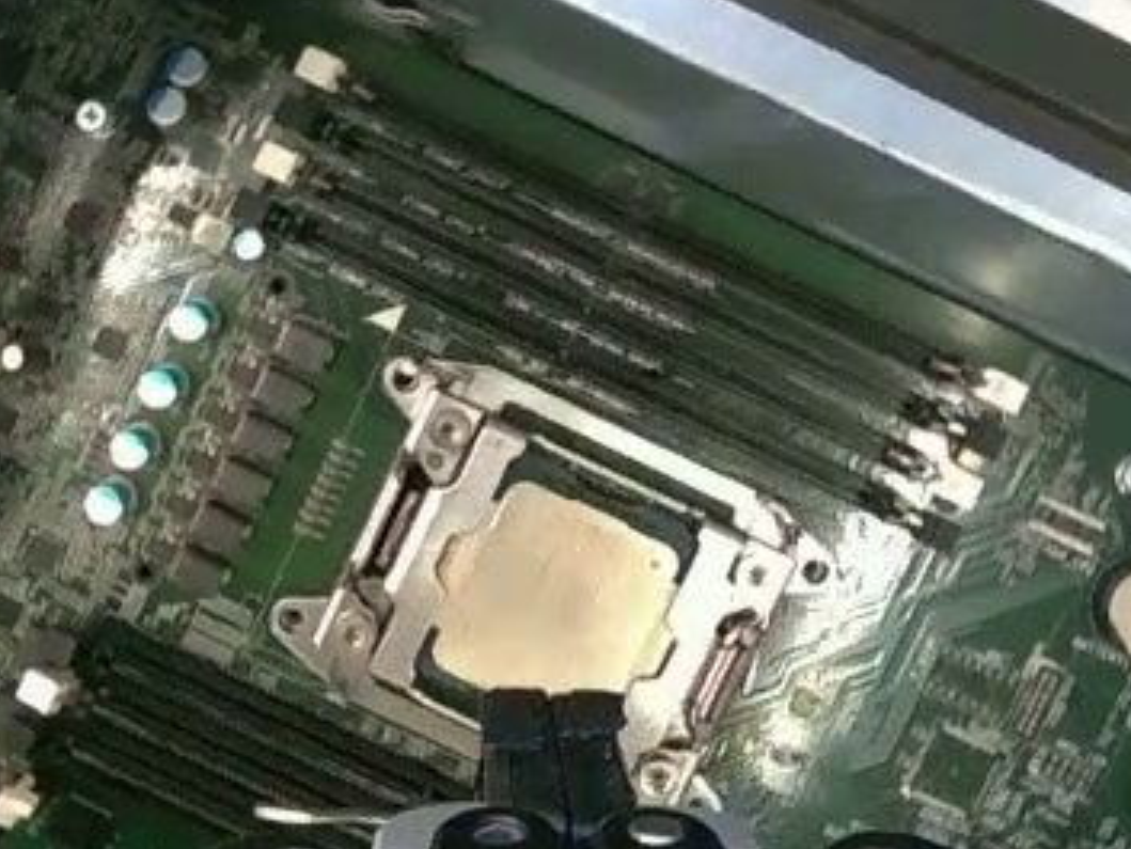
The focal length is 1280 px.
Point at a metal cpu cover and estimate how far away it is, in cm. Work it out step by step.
Position in the image: (543, 549)
Edge pixels: (375, 510), (739, 684)
Apparent size = √((739 - 375)² + (684 - 510)²) = 403 px
Real size ≈ 8.2 cm
Depth = focal length · real size / apparent size = 1280 · 8.2 / 403 = 26.0 cm
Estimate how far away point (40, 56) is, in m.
0.264
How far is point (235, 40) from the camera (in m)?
0.264
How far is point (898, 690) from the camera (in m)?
0.265
